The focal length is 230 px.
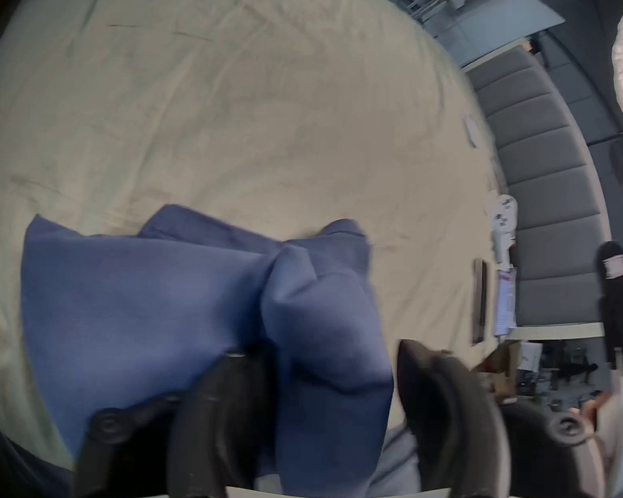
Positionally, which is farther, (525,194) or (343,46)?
(525,194)

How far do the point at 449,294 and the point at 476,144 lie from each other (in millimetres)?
453

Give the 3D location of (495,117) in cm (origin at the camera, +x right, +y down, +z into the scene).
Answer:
(68.7, -50.7, 57.4)

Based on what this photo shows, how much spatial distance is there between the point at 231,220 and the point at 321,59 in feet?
0.707

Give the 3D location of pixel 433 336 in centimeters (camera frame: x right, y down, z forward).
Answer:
(15.2, 11.3, 24.7)

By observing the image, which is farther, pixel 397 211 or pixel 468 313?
pixel 468 313

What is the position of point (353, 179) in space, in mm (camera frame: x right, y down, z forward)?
(38, -64, 202)

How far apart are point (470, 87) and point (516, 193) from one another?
509mm

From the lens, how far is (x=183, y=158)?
129mm

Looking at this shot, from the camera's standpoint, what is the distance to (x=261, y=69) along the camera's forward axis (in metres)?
0.162

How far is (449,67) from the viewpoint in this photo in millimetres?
527

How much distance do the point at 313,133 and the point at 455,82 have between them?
70.2 cm

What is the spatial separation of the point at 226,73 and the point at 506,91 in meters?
1.012

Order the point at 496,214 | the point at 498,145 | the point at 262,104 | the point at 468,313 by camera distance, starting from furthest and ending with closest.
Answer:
the point at 498,145 → the point at 496,214 → the point at 468,313 → the point at 262,104

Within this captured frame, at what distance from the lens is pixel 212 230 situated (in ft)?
0.444

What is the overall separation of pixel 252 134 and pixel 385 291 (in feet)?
0.595

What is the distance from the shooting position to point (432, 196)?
276 mm

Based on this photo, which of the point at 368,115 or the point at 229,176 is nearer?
the point at 229,176

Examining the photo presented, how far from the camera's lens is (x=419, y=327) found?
232 mm

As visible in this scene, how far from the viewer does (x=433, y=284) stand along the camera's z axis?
0.254m

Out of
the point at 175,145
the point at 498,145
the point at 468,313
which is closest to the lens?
the point at 175,145

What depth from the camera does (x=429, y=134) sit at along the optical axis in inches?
11.92

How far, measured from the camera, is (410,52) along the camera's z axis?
354 mm
